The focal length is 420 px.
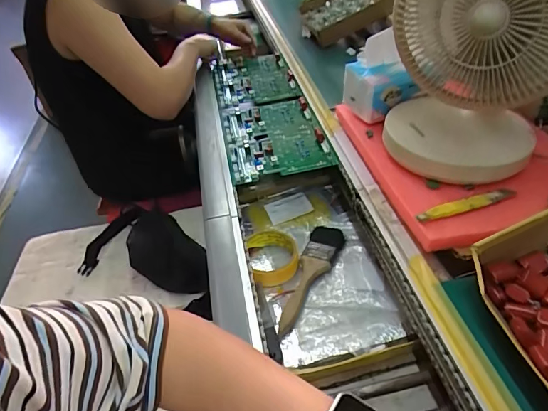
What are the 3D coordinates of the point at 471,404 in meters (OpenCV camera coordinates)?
(0.179, 0.180, 0.381)

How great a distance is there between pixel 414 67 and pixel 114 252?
654 mm

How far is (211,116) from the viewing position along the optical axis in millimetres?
791

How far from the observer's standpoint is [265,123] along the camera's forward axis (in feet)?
2.533

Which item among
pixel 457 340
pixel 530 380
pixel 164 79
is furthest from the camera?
pixel 164 79

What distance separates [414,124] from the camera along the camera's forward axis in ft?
1.946

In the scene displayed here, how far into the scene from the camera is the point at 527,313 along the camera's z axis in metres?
0.402

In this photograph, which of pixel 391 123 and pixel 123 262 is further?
pixel 123 262

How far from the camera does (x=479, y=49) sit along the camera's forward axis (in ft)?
1.519

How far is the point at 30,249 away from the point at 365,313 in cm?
71.8

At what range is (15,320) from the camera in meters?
0.272

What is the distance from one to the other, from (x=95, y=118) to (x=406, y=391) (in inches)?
28.78

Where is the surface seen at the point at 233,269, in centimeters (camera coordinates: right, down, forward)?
(-5.1, 7.9, 52.0)

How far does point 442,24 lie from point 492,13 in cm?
5.5

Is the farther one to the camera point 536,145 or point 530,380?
point 536,145

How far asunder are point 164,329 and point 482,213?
0.381 meters

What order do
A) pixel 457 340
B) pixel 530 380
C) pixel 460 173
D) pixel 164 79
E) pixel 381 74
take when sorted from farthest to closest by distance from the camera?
pixel 164 79 > pixel 381 74 > pixel 460 173 > pixel 457 340 > pixel 530 380

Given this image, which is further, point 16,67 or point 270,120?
point 16,67

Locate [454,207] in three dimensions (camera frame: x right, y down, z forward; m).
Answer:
(0.215, 0.003, 0.501)

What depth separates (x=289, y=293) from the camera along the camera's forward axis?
1.928ft

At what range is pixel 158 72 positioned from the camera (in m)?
0.798

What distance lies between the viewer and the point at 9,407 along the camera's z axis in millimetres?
240

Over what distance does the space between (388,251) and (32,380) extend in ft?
1.320
